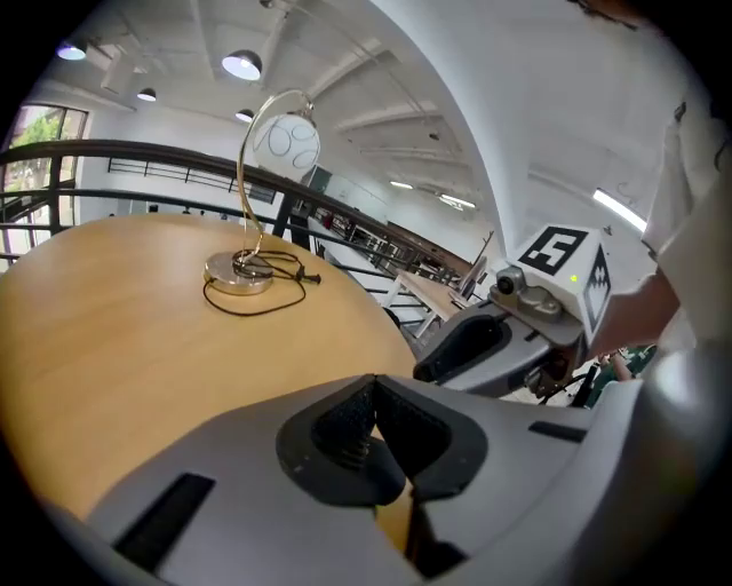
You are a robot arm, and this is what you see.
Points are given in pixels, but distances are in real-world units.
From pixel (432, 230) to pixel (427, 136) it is 3.15 metres.
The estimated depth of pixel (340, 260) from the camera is 4.88 metres.
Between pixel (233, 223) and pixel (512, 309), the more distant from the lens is pixel (233, 223).
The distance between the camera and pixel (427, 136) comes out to 3.10 metres.
